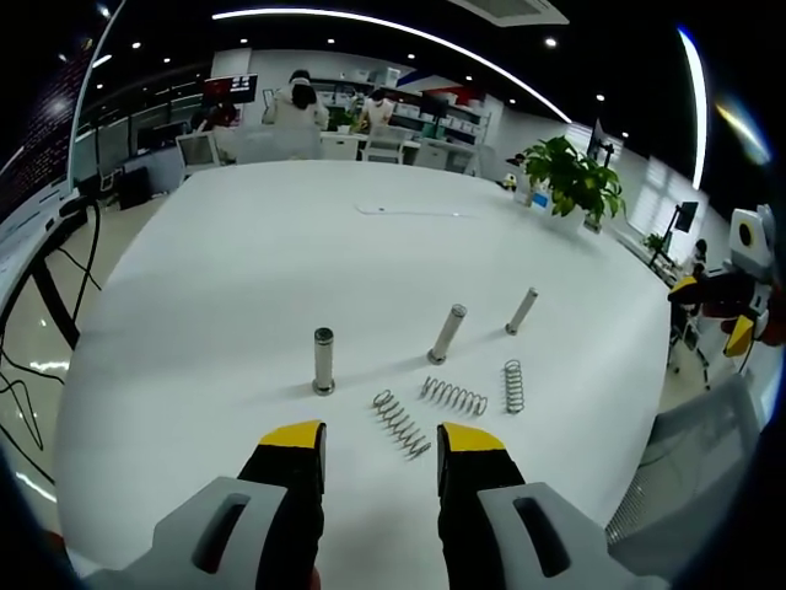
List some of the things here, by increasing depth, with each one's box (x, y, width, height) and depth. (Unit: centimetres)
metal coil spring: [372, 390, 59, 68]; 18.0 cm
metal coil spring: [420, 376, 68, 39]; 19.5 cm
silver metal pin: [427, 305, 40, 60]; 21.5 cm
metal coil spring: [504, 359, 20, 54]; 21.9 cm
green potted plant: [523, 136, 102, 89]; 56.5 cm
white office chair: [237, 125, 86, 40]; 91.7 cm
white office chair: [176, 132, 45, 47]; 138.9 cm
white office chair: [414, 138, 35, 32]; 162.3 cm
white office chair: [362, 125, 51, 40]; 258.4 cm
green potted plant: [332, 109, 25, 24]; 279.5 cm
black computer monitor: [420, 93, 28, 26]; 318.9 cm

